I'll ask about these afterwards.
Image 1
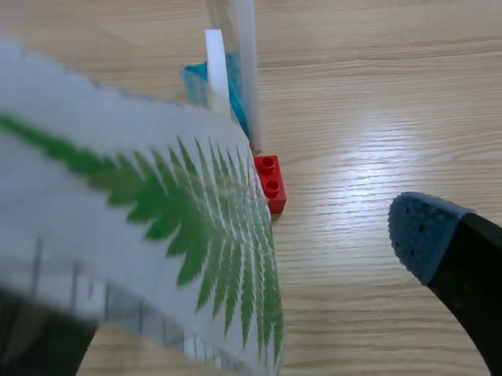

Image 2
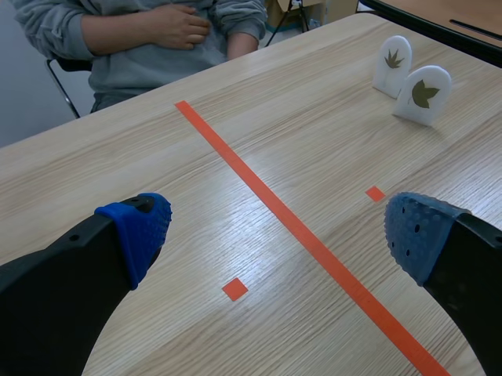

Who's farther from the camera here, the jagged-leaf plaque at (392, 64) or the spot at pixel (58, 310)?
the jagged-leaf plaque at (392, 64)
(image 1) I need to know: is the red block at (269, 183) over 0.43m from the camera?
no
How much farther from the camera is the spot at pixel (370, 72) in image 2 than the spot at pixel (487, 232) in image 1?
0.498m
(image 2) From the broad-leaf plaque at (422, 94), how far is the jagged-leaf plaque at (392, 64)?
around 0.083m
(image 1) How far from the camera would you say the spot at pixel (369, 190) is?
around 0.202m
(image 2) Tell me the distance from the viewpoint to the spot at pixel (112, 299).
around 0.090m
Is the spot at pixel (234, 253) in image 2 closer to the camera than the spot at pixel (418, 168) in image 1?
no
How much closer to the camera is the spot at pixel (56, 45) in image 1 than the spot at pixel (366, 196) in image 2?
0.117m
